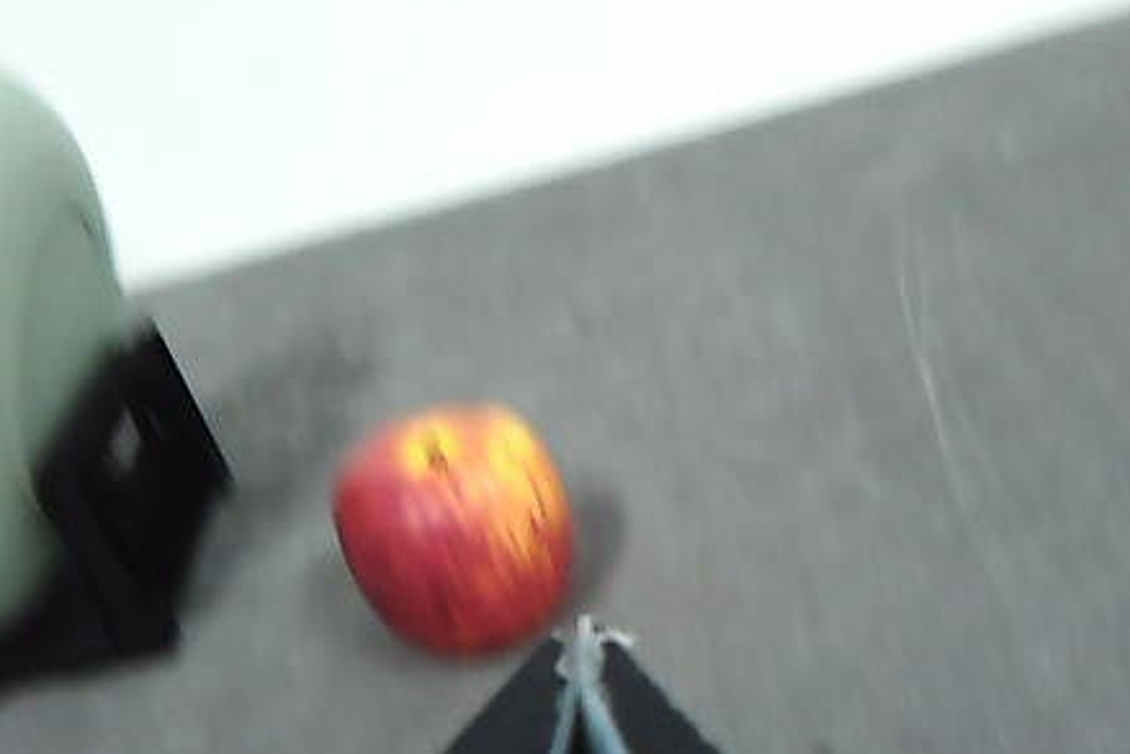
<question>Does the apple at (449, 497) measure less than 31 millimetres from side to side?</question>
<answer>No</answer>
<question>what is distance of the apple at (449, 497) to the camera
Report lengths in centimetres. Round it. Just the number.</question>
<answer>34</answer>
